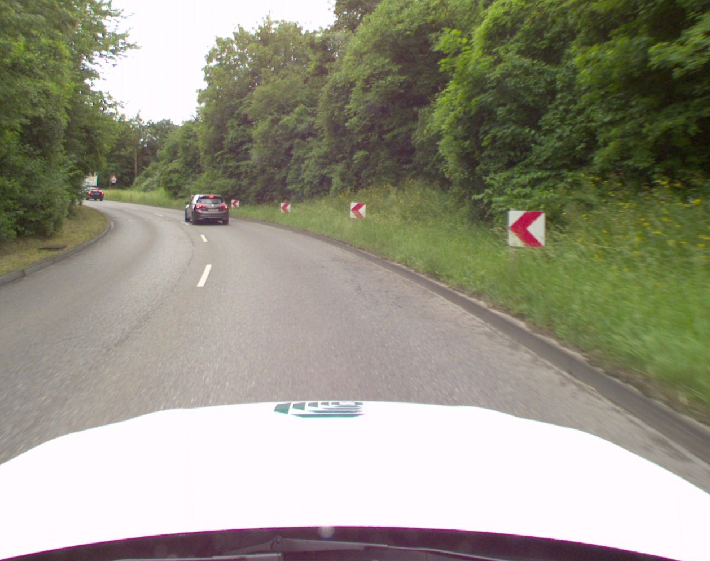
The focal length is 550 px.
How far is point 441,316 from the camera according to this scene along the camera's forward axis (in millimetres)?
7062

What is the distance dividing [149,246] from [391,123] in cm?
1195

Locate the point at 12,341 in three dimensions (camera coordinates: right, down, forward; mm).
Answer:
(-3746, 658, 5839)

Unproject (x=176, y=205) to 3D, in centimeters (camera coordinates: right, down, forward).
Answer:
(-1569, -639, 4617)

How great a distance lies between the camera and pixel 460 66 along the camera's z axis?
12285 mm

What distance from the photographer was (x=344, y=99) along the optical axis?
24308 millimetres

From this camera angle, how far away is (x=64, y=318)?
22.8 ft

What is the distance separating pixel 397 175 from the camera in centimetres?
2298

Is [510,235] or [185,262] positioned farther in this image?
[185,262]

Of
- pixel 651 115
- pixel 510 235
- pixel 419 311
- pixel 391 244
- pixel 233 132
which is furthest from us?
pixel 233 132

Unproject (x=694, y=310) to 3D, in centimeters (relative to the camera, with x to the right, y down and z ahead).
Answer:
(323, 25, 565)

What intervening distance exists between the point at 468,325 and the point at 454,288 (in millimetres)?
1495

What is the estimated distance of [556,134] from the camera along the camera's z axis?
11.3 meters

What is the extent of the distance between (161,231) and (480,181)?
44.5ft

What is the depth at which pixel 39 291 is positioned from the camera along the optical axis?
8.80 metres

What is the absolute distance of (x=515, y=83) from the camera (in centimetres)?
1174

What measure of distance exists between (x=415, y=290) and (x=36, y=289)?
635 centimetres

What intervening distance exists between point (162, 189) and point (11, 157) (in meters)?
49.9

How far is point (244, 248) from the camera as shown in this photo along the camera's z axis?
621 inches

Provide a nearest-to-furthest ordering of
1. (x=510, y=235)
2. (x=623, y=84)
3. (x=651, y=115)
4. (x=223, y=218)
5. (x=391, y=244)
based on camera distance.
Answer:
1. (x=510, y=235)
2. (x=651, y=115)
3. (x=623, y=84)
4. (x=391, y=244)
5. (x=223, y=218)

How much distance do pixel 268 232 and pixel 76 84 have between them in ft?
30.4

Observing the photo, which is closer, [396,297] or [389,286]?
[396,297]

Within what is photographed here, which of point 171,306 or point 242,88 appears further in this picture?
point 242,88
